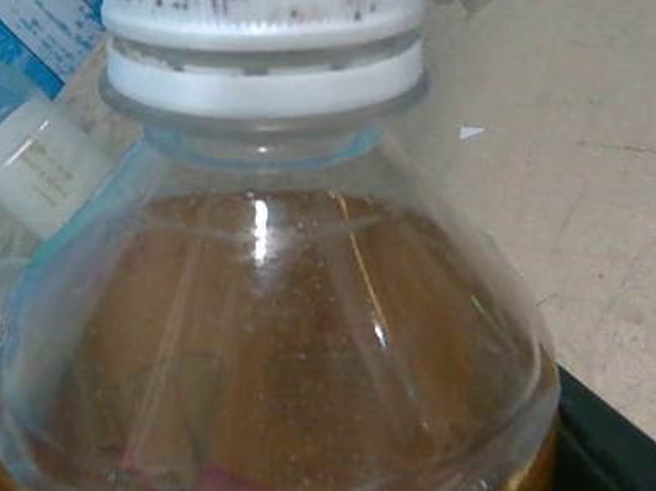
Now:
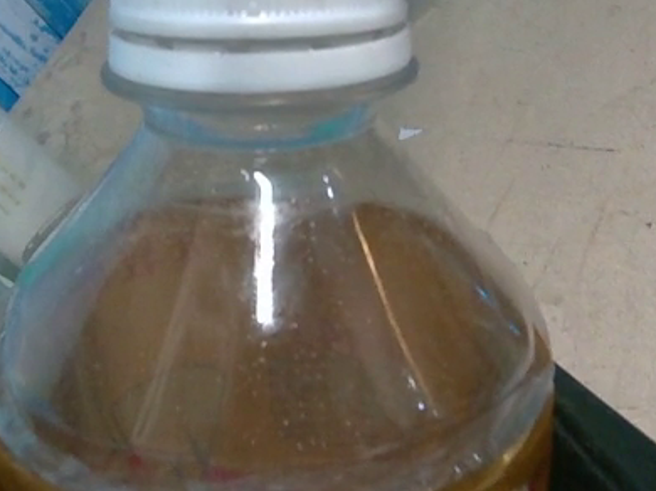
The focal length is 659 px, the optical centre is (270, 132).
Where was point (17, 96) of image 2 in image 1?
[62, 84]
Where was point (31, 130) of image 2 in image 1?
[76, 118]
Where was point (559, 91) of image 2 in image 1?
[637, 91]
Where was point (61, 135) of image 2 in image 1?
[106, 124]
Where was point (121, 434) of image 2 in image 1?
on the gripper
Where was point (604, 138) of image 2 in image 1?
out of view
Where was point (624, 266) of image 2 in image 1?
out of view
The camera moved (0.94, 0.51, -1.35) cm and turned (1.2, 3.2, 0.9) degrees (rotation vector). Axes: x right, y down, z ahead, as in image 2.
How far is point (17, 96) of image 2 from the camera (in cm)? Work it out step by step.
Match in image 1: (62, 84)
Lens distortion: small
With the camera's turn undone = (62, 84) rotated by (-1.2, -3.2, -0.9) degrees = (20, 101)
Parallax in y = 101 - 96 = 5 px, too small to triangulate
Estimated depth ≈ 72.4 cm
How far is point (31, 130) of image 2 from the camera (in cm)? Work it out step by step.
Match in image 1: (76, 118)
Lens distortion: small
With the camera's turn undone = (76, 118) rotated by (-1.2, -3.2, -0.9) degrees = (35, 135)
Parallax in y = 135 - 130 = 5 px, too small to triangulate
Estimated depth ≈ 62.9 cm
